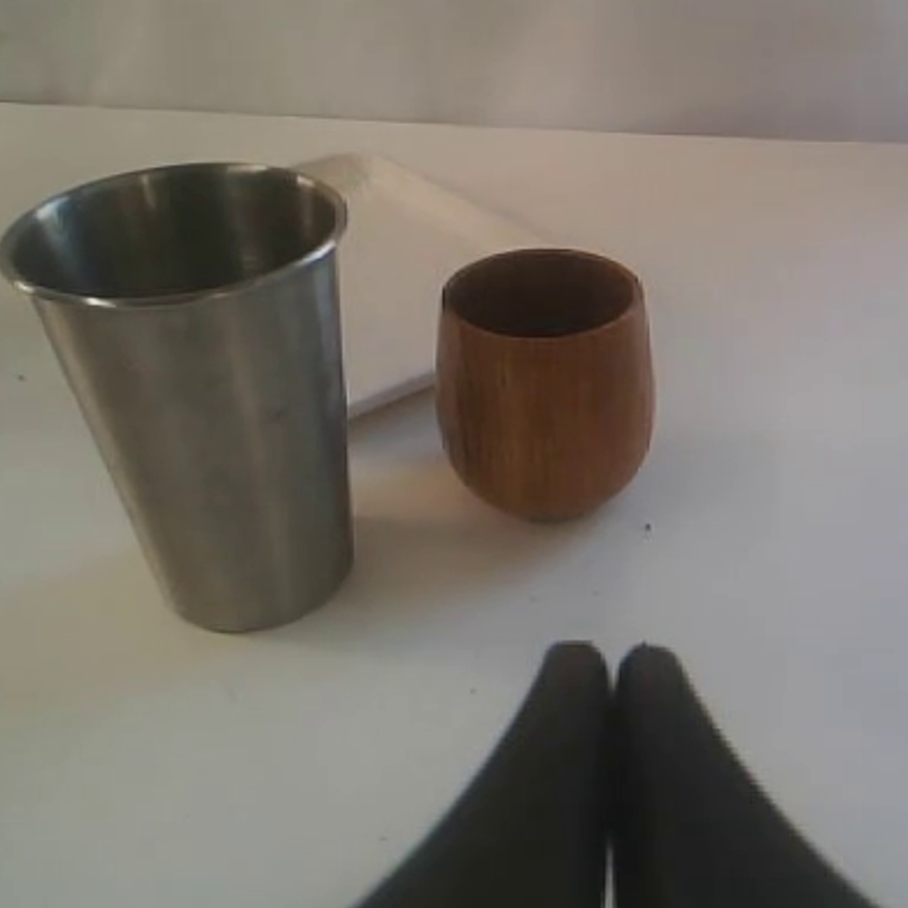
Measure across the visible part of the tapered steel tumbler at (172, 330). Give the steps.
Physical span: about 13.4 cm
Endpoints: (169, 166), (179, 616)
Span in pixels = sqrt((179 - 169)^2 + (616 - 166)^2) = 450 px
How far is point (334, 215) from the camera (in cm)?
31.6
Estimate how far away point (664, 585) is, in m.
0.369
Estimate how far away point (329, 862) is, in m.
0.287
